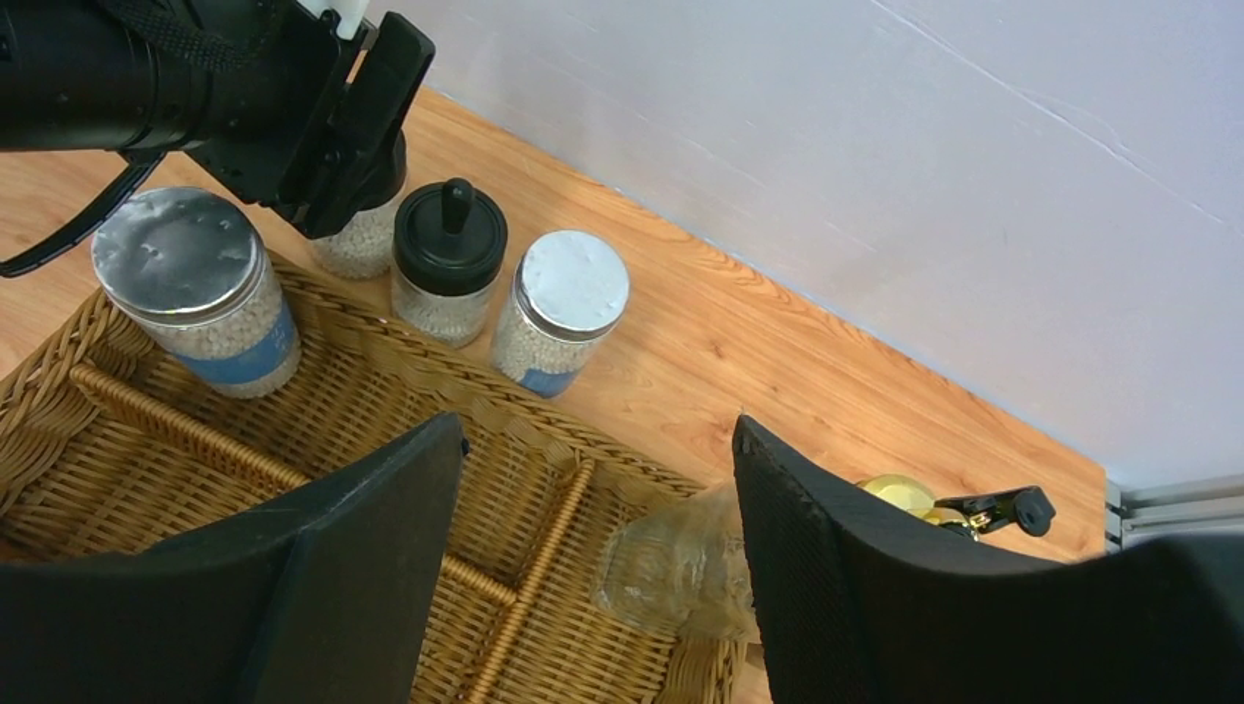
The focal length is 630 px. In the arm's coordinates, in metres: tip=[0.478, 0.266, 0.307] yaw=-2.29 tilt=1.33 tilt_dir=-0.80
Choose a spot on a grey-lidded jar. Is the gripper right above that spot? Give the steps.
Grey-lidded jar: pixel (179, 255)
Going straight down, the gripper lands at: (471, 567)
Gap right in the picture ≈ -0.140 m
Gap up in the picture ≈ 0.094 m
Picture right, in the arm's axes = (cos(yaw), sin(yaw)) = (cos(-2.29), sin(-2.29)) = (-0.659, -0.752)
Picture up, in the arm's axes = (-sin(yaw), cos(yaw)) = (0.752, -0.659)
Move = gap right × picture right + gap up × picture up = -0.140 × (-0.659, -0.752) + 0.094 × (0.752, -0.659) = (0.163, 0.043) m
Target = tip + move = (0.478, 0.266) + (0.163, 0.043) = (0.641, 0.309) m
Length of the move = √(0.163² + 0.043²) = 0.169 m
Lined up (within 0.02 m)? 0.169 ≥ 0.02, so no
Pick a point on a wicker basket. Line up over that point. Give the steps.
Wicker basket: pixel (140, 455)
Going straight down, the gripper lands at: (471, 567)
Gap right in the picture ≈ -0.190 m
Gap up in the picture ≈ 0.053 m
Picture right, in the arm's axes = (cos(yaw), sin(yaw)) = (cos(-2.29), sin(-2.29)) = (-0.659, -0.752)
Picture up, in the arm's axes = (-sin(yaw), cos(yaw)) = (0.752, -0.659)
Move = gap right × picture right + gap up × picture up = -0.190 × (-0.659, -0.752) + 0.053 × (0.752, -0.659) = (0.165, 0.108) m
Target = tip + move = (0.478, 0.266) + (0.165, 0.108) = (0.643, 0.374) m
Length of the move = √(0.165² + 0.108²) = 0.197 m
Lined up to begin with (within 0.02 m)? 0.197 ≥ 0.02, so no
